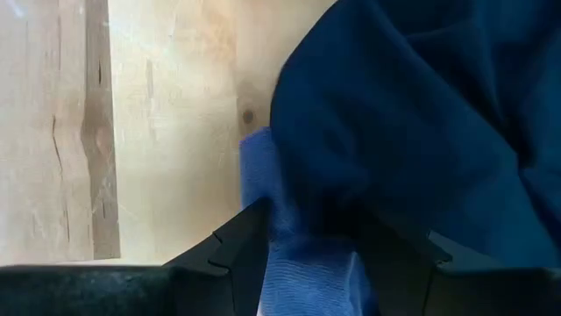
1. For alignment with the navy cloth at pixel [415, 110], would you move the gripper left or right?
The answer is right.
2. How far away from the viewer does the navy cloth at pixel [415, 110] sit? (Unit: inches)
About 3.9 inches.
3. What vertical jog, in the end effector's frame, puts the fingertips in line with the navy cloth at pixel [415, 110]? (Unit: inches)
Should be 1.5 inches up.
